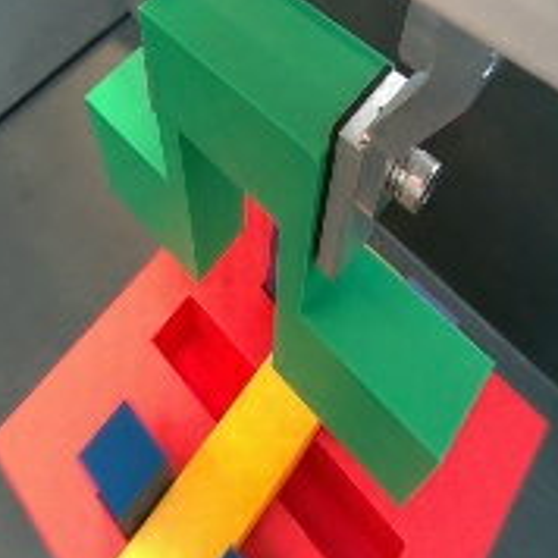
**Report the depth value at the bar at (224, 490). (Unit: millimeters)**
239 mm.

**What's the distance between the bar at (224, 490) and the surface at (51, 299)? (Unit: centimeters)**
20.0 cm.

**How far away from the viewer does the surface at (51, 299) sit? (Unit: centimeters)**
35.8 cm.

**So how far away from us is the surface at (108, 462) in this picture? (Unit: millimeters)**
214 mm.

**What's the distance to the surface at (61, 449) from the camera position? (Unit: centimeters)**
26.7 cm.

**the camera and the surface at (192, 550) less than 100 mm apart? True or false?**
False.

